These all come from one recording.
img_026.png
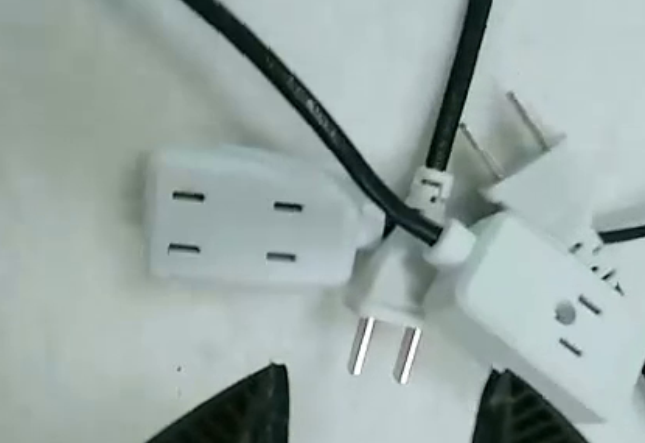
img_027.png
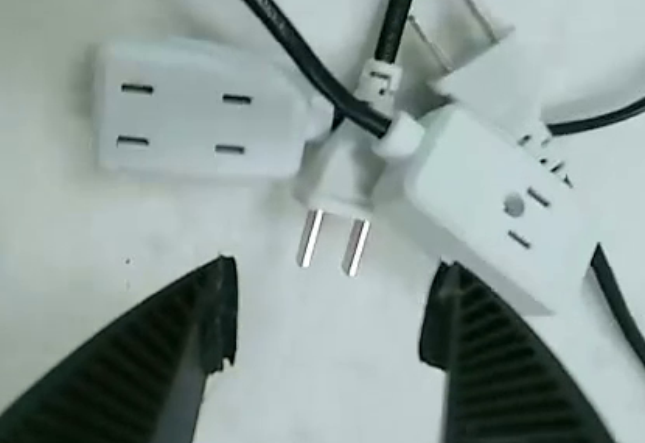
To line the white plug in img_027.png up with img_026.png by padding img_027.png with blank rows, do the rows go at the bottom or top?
top
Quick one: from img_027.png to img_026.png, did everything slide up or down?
down
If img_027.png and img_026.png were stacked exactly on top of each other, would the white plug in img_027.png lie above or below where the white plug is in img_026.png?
above
